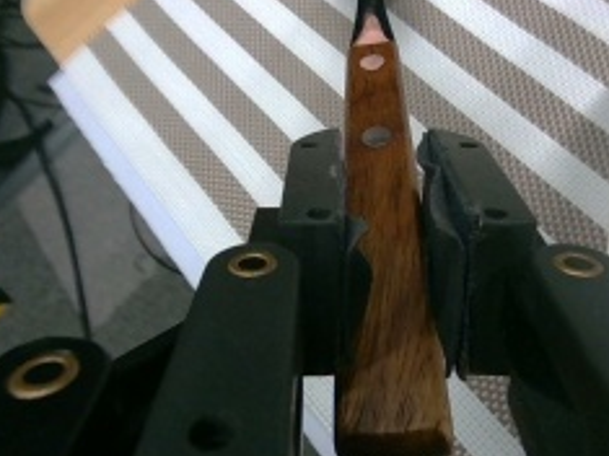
Q: The surface at (304, 221) vs the surface at (19, 226), which is nearer the lens?
A: The surface at (304, 221).
Q: How far from the camera would you say the surface at (40, 288) is (cm)?
A: 117.5 centimeters.
Q: Estimate the distance from the camera to the surface at (558, 125). Give it in cm.
A: 16.0 centimeters.
Q: Please give distance of the surface at (19, 226) from the surface at (40, 288). Give it in cm.
A: 15.5 centimeters.
Q: For this photo, is the surface at (218, 164) or the surface at (327, 156) closer to the camera?
A: The surface at (327, 156).
Q: Distance of the surface at (42, 384) from camera < 7.8 centimeters? Write 1 for yes and 0 for no.
A: 1
Q: Roughly how far is the surface at (558, 125) from the surface at (327, 156) in the actual scene (cm)?
A: 9.9 centimeters.
